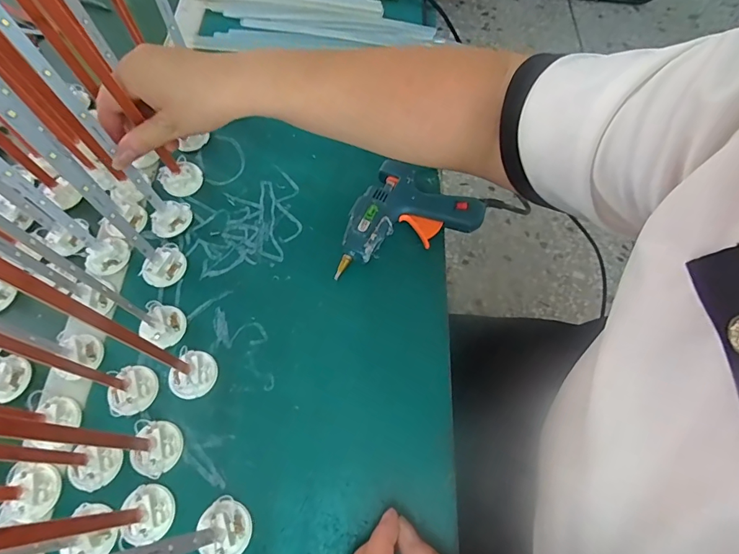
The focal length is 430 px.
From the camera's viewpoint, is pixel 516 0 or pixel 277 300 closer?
pixel 277 300

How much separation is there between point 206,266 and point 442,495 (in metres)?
0.286

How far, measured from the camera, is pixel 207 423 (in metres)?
0.351

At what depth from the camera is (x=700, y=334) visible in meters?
0.187

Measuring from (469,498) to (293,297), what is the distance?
0.463 m

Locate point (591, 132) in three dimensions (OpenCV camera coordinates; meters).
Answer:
(0.129, -0.083, 0.246)

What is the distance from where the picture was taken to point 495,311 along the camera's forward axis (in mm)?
1155

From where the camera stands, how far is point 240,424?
13.76 inches

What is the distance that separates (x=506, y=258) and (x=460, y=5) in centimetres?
107.6

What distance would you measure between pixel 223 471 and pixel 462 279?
3.106ft

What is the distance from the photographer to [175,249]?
0.406 meters

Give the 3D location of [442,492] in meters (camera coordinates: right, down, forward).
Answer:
(0.056, 0.165, 0.327)

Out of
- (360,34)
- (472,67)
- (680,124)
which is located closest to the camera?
(680,124)

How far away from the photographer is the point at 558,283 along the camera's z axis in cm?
118.6

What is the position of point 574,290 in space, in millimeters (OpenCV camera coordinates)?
(564, 38, 1170)

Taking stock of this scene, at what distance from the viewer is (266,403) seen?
1.168 feet

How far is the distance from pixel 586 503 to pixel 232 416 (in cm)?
26.0

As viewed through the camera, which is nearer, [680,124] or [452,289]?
[680,124]

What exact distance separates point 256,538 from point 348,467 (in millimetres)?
81

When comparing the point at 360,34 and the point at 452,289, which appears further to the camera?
the point at 452,289

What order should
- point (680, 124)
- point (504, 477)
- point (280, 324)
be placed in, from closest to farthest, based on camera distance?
point (680, 124), point (280, 324), point (504, 477)

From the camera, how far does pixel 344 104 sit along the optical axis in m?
0.324

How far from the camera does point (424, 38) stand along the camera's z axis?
0.517 meters
